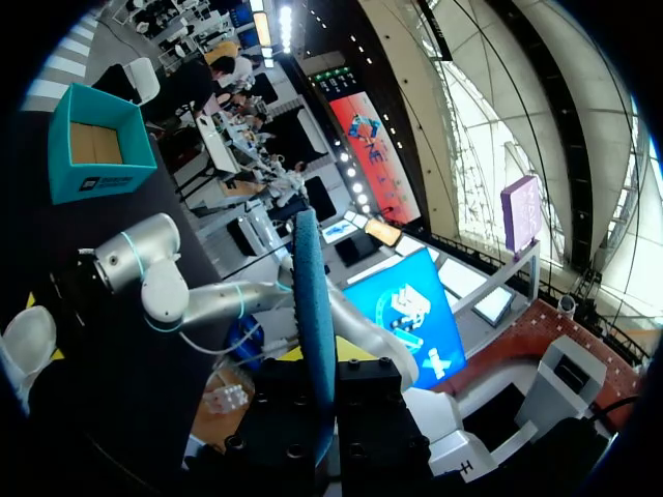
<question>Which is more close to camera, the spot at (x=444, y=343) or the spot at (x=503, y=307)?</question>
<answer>the spot at (x=444, y=343)</answer>
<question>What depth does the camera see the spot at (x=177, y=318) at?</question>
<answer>approximately 0.30 meters</answer>
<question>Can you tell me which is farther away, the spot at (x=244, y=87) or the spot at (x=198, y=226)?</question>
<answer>the spot at (x=244, y=87)</answer>
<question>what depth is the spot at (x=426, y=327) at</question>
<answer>approximately 1.32 meters</answer>
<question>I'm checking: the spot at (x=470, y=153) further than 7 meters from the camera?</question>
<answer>no</answer>
